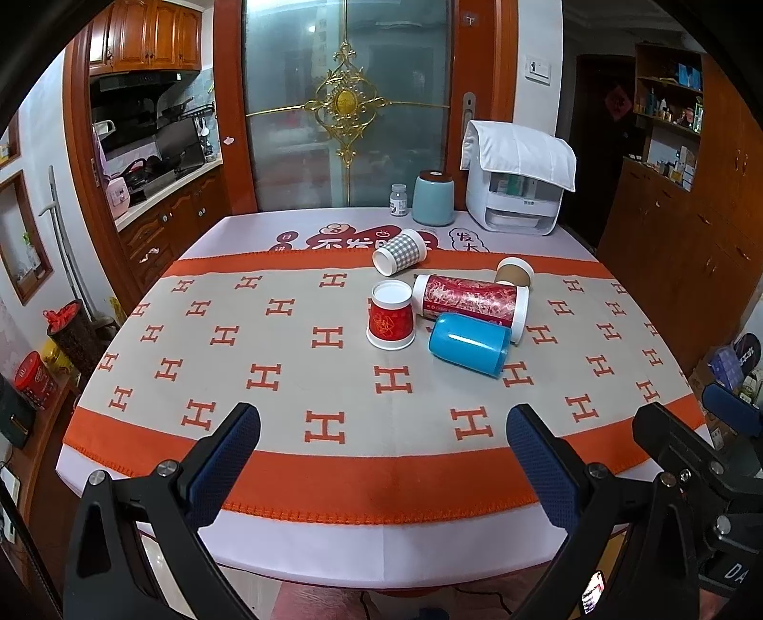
To lose sight of the cloth at x=504, y=147 as quickly as possible by panning, which way should the camera go, right or left?

left

One statement says the cloth at x=504, y=147 is right of the image centre; another says it is left. Which should be accepted, the second or the first?

the first

Working up from the photo's lower edge, would the blue plastic cup at x=470, y=343 be met later than the teal canister?

no

If a function returns true when its first argument is farther from the camera, does `check(the blue plastic cup at x=470, y=343, the teal canister)` return true?

no

